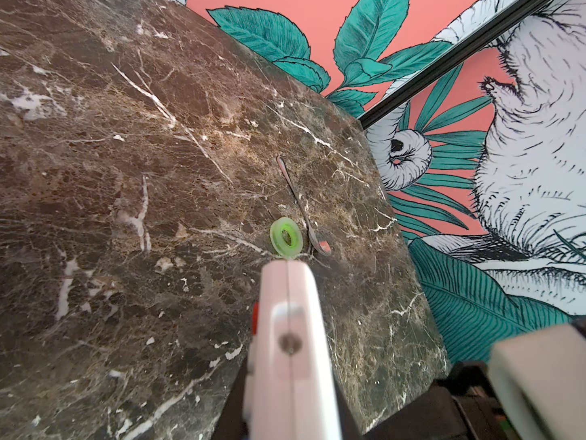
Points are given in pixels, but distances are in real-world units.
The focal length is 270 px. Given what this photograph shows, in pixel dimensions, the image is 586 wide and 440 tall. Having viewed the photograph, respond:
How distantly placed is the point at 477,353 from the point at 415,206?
35.7 cm

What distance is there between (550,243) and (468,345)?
0.902 ft

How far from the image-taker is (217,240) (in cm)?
29.5

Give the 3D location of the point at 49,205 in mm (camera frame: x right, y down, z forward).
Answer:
(-183, -10, 197)

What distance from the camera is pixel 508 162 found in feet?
2.095

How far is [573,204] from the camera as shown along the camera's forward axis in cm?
56.6

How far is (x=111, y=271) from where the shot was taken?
212 millimetres

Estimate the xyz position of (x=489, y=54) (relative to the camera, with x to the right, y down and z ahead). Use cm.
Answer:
(47.7, -37.7, 67.3)

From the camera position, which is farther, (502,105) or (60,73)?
(502,105)

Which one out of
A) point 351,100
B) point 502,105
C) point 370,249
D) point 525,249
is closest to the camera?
point 370,249

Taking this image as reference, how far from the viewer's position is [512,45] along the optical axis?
64.4 cm

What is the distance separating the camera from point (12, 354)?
159mm

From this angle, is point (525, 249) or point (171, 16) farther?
point (525, 249)

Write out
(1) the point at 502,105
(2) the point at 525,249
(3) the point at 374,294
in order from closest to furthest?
(3) the point at 374,294 < (2) the point at 525,249 < (1) the point at 502,105

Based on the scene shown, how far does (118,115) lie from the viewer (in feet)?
0.859

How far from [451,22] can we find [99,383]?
85.5 centimetres

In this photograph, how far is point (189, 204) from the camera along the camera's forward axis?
0.285m

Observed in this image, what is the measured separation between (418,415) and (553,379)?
0.069 metres

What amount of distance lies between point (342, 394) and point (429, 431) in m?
0.074

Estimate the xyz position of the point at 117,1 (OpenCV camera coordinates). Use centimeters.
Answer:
(-21.0, -24.4, 31.1)

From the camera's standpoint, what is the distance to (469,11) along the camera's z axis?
24.35 inches

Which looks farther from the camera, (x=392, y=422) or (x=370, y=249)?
(x=370, y=249)

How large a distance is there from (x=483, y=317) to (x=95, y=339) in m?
0.755
